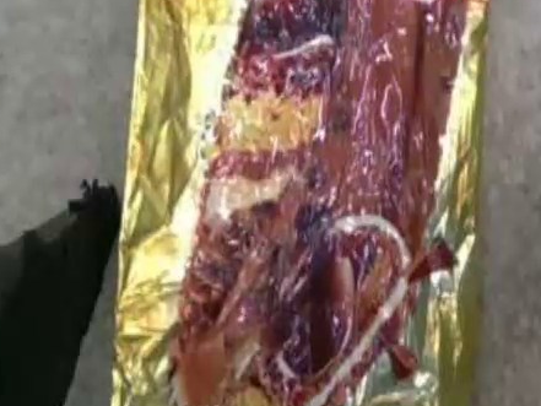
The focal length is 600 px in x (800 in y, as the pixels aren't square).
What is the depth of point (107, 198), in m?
0.120
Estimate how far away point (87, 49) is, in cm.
12.2
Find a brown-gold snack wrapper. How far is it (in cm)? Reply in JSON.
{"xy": [297, 310], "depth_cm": 11.2}
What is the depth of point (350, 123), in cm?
11.7
